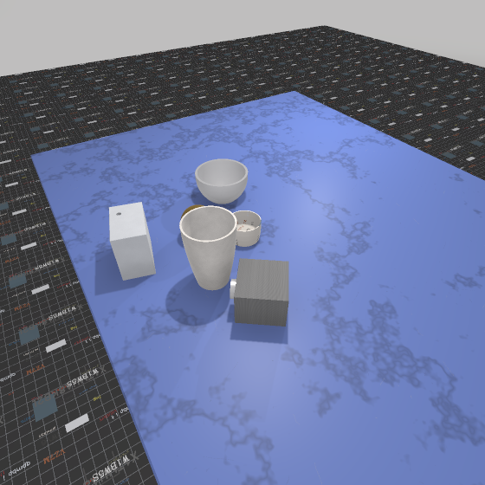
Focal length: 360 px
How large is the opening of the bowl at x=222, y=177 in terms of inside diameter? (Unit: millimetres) 88 mm
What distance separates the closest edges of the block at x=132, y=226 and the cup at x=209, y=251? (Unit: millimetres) 51 mm
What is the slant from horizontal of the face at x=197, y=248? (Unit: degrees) 87°
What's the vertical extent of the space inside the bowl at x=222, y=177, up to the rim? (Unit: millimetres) 49 mm
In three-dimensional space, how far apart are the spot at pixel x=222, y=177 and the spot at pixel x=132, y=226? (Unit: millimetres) 257 mm
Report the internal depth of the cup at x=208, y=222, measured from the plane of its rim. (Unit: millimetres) 99 mm
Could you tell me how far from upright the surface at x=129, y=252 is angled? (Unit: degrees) 0°
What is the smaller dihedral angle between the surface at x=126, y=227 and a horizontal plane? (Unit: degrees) 0°
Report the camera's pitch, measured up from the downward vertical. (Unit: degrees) 48°
